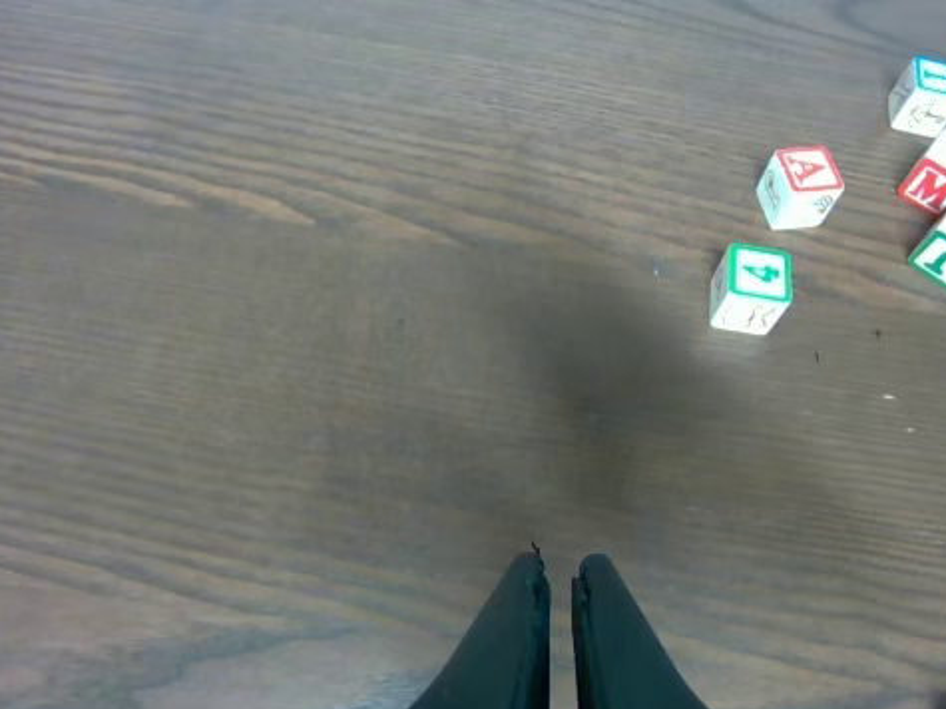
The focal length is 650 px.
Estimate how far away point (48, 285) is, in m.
0.296
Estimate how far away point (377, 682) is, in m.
0.236
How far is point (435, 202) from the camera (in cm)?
33.9
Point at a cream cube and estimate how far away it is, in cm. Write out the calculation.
Pixel: (749, 289)
Opposite edges: (745, 330), (758, 248)
Apparent size = sqrt((758 - 745)^2 + (330 - 248)^2) = 83 px
Physical size ≈ 4.0 cm
Distance = focal length * physical size / apparent size = 650 * 4.0 / 83 = 31.3 cm
